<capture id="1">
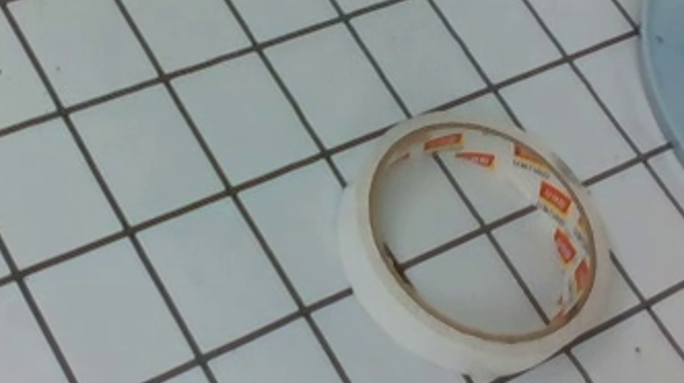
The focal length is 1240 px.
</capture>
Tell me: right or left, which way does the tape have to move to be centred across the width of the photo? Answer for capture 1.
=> left
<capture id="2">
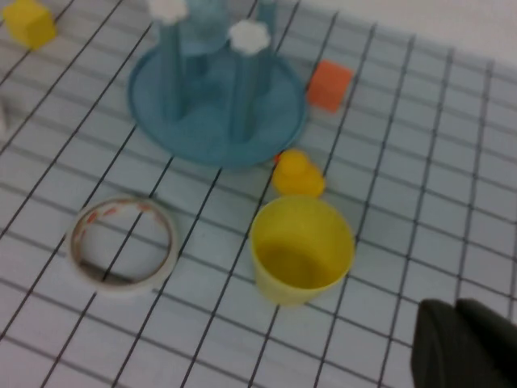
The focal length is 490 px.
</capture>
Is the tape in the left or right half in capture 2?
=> left
